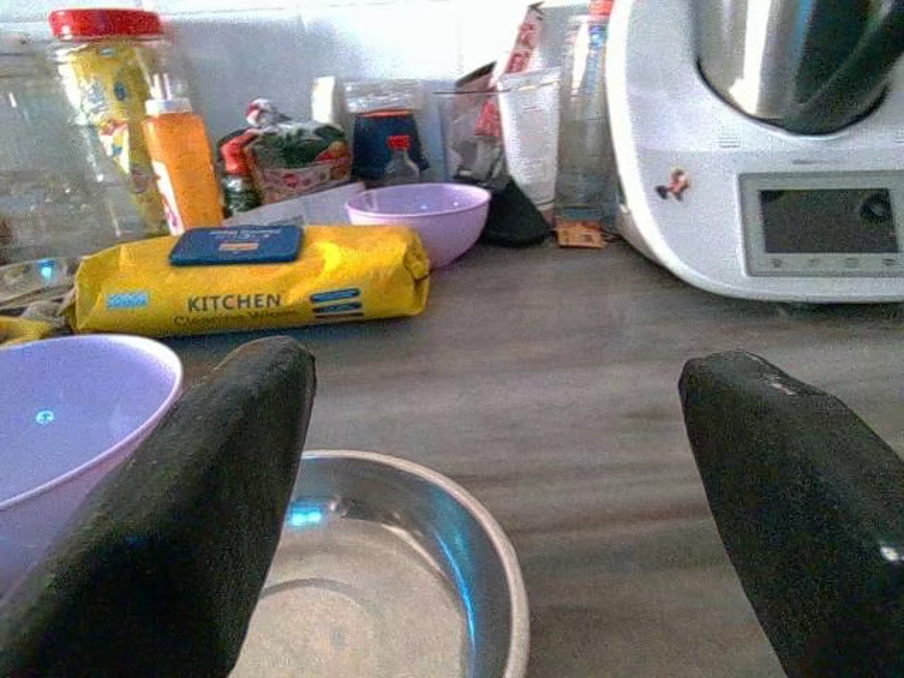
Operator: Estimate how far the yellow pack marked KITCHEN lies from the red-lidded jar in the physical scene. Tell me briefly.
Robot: Estimated: 38.4 centimeters.
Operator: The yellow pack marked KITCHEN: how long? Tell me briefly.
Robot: 23.8 centimeters end to end.
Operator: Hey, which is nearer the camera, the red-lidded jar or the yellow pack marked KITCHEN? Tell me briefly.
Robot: The yellow pack marked KITCHEN is closer.
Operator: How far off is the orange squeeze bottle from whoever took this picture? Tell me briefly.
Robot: 51.1 centimeters, roughly.
